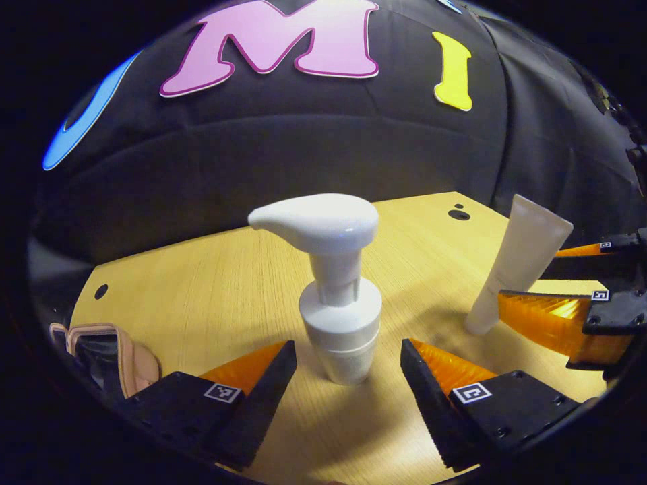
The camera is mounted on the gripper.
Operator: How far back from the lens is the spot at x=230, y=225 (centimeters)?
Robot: 45 cm.
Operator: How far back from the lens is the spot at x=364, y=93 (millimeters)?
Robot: Roughly 325 mm.
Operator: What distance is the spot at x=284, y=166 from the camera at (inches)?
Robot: The depth is 16 in.
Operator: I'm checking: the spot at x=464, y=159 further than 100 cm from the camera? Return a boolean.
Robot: False
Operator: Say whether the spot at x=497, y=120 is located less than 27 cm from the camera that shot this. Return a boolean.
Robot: False
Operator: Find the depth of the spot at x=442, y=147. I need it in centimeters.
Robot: Estimated at 46 cm.
